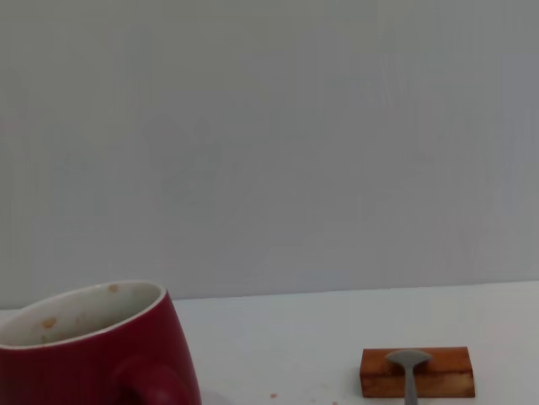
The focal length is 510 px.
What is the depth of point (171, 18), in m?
0.428
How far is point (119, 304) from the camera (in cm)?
27.9
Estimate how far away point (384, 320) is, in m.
0.392
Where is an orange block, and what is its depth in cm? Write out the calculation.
Location: (417, 373)
Edge pixels: (360, 372), (472, 372)
Apparent size = 472 - 360 = 112 px
Actual size ~ 6.0 cm
Depth = focal length * actual size / apparent size = 510 * 6.0 / 112 = 27.3 cm
